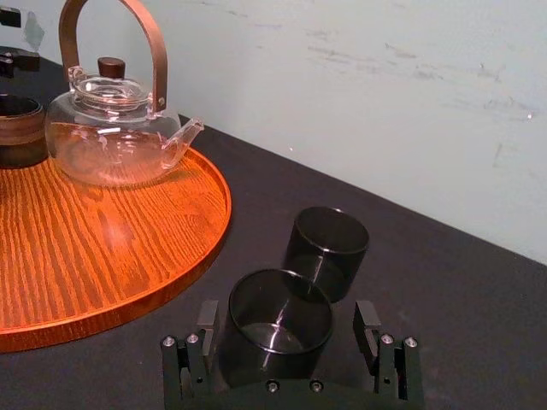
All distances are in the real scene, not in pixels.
spatial distance the spot at pixel (x=407, y=38) to the spot at pixel (x=485, y=303) ... 307 mm
the spot at pixel (x=422, y=348) camera depth ... 269 mm
the spot at pixel (x=76, y=281) or the spot at pixel (x=391, y=131) farther away ... the spot at pixel (x=391, y=131)
distance camera to the spot at pixel (x=264, y=336) ... 245 mm
est. distance the spot at pixel (x=391, y=131) to the spot at pixel (x=76, y=281) ... 394 mm
the spot at pixel (x=422, y=348) → the spot at pixel (x=264, y=336) length ... 130 mm
